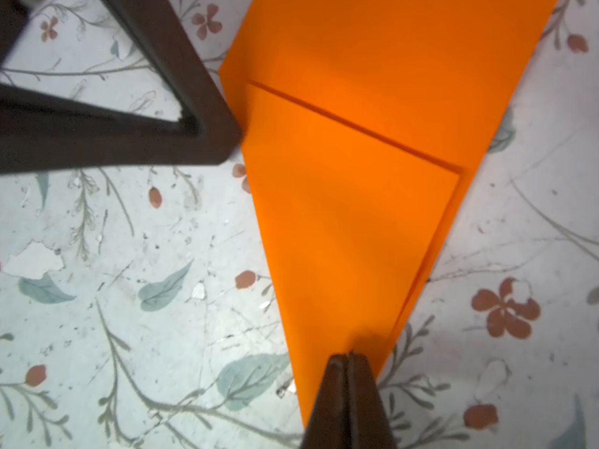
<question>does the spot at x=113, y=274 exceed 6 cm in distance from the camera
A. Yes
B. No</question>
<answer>A</answer>
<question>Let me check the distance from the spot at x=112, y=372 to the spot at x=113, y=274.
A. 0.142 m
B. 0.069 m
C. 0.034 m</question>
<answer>C</answer>
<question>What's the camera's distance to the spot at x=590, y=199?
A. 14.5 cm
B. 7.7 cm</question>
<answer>B</answer>
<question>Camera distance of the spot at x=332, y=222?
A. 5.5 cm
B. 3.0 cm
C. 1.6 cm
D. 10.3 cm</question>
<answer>D</answer>
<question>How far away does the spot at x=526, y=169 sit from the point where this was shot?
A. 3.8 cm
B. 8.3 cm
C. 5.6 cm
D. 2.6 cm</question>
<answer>B</answer>
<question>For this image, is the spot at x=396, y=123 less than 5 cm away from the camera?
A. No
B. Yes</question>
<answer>A</answer>
